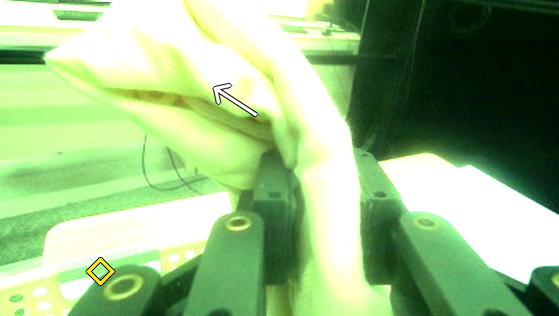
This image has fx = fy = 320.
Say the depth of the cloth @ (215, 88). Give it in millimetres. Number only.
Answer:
88
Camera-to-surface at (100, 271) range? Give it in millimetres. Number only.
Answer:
277
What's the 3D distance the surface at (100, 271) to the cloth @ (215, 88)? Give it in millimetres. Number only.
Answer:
262
